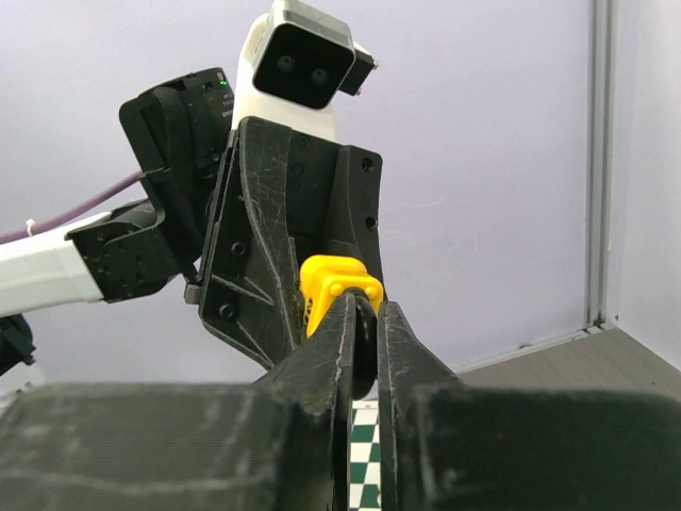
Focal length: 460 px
### Which would the camera see as farther away: point (x=266, y=99) or point (x=652, y=318)?
Point (x=652, y=318).

### What's the z-distance of point (x=620, y=63) from the camera, in meters?
About 0.658 m.

### How far does point (x=1, y=479) lie from the point of view of this shot, in meters?
About 0.032 m.

### Quick one: depth of point (x=655, y=128), in meters?
About 0.624 m.

